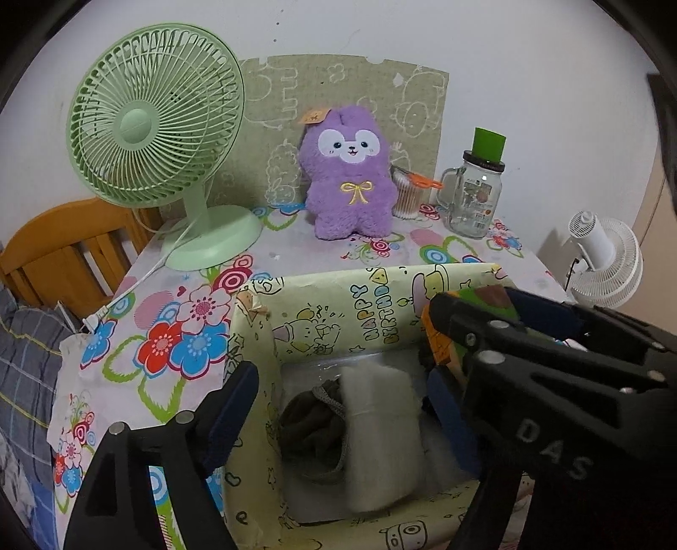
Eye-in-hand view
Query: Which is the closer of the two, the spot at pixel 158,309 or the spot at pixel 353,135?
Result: The spot at pixel 158,309.
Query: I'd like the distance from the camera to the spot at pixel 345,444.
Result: 5.4in.
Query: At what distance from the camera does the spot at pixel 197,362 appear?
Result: 8.6in.
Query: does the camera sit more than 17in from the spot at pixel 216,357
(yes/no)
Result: No.
